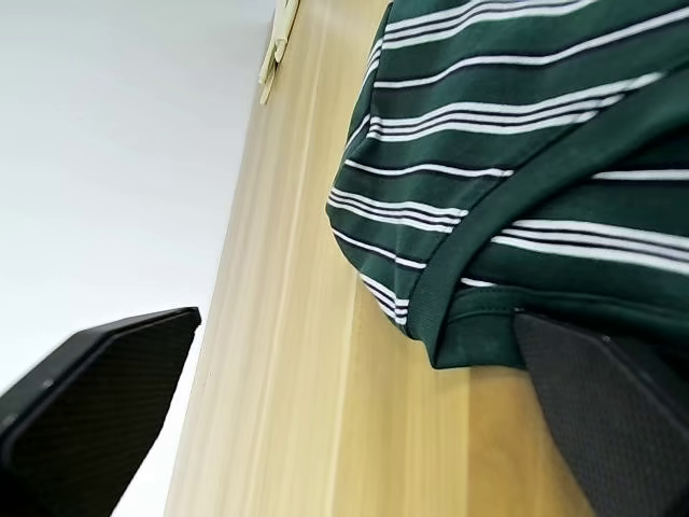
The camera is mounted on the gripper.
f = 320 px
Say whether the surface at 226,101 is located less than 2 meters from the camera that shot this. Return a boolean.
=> true
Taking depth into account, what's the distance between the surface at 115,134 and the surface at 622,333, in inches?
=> approx. 29.1 inches
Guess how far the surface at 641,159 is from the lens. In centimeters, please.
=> approx. 7.6 centimeters
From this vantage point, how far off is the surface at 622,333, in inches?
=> approx. 3.0 inches
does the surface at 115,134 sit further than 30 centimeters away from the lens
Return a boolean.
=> true
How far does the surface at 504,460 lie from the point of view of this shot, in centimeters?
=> approx. 9.6 centimeters
